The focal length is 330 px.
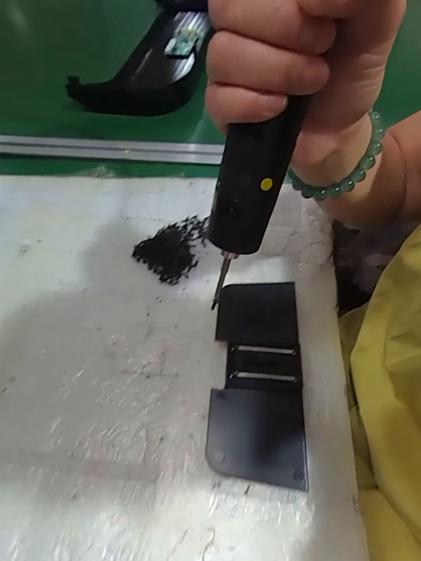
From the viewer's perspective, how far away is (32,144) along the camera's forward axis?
0.489 meters

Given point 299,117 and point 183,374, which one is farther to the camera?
point 183,374

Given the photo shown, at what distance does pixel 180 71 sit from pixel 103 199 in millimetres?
419

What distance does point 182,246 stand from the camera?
0.365 metres

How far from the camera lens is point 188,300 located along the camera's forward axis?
0.333 m

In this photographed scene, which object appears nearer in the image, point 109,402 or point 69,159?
point 109,402

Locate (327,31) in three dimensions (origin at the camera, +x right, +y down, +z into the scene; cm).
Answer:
(4.3, -9.3, 12.3)

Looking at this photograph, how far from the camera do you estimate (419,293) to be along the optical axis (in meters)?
0.219

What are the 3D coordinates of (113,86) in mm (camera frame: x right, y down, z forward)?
(-149, -298, 508)

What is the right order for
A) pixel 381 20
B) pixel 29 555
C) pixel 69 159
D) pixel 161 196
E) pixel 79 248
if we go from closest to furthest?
pixel 381 20 < pixel 29 555 < pixel 79 248 < pixel 161 196 < pixel 69 159

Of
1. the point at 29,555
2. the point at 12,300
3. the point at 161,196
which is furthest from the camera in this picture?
the point at 161,196

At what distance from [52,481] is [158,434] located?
8.4 centimetres

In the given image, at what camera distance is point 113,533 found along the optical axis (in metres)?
0.230

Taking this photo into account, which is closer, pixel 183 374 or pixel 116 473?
pixel 116 473

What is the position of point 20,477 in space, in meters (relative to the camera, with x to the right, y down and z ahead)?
(-0.144, 0.149, 0.251)

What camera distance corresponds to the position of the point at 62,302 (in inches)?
13.33

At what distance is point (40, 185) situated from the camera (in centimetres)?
42.8

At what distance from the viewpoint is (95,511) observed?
0.778ft

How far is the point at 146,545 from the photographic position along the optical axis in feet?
0.742

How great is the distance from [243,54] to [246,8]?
14 mm

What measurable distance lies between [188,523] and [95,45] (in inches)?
45.07

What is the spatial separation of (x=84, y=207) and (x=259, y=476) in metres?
0.342
